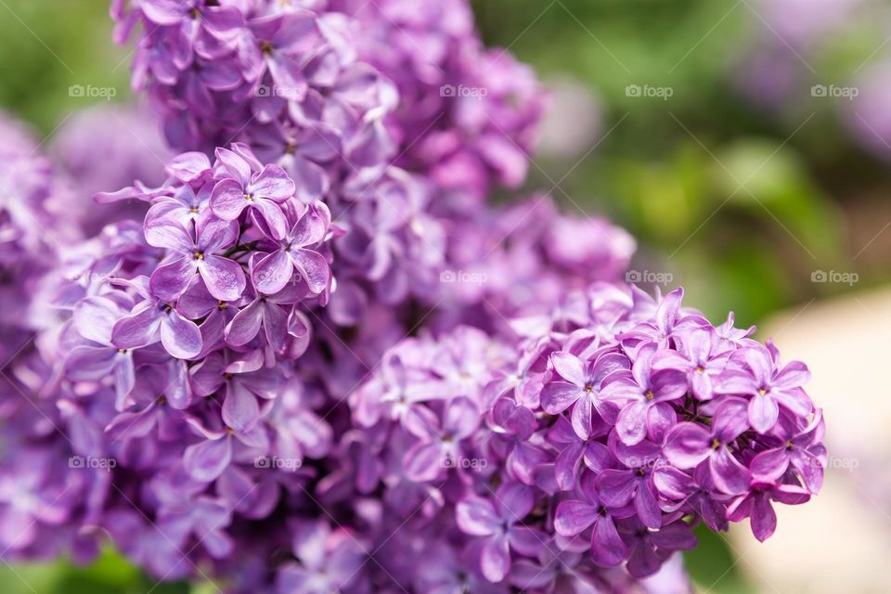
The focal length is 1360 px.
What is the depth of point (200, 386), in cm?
28.3
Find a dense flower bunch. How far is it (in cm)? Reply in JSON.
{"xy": [592, 433], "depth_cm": 27.8}
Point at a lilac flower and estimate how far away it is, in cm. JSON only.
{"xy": [104, 349], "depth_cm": 29.0}
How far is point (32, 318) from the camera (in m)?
0.331
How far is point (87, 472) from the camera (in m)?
0.330
